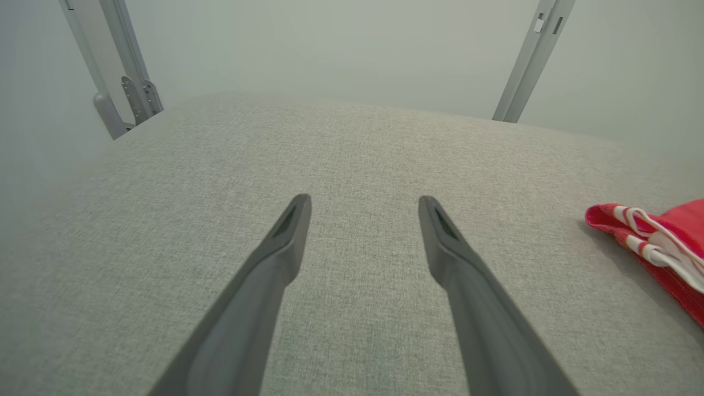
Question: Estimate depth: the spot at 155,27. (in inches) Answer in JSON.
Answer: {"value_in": 26.3}

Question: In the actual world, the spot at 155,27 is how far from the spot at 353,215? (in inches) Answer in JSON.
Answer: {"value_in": 31.8}

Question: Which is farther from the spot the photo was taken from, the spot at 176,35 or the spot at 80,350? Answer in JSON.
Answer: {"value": "spot at 176,35"}

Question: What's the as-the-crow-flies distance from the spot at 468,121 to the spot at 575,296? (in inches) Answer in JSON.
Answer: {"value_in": 11.1}

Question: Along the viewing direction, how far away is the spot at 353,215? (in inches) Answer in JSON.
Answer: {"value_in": 8.6}

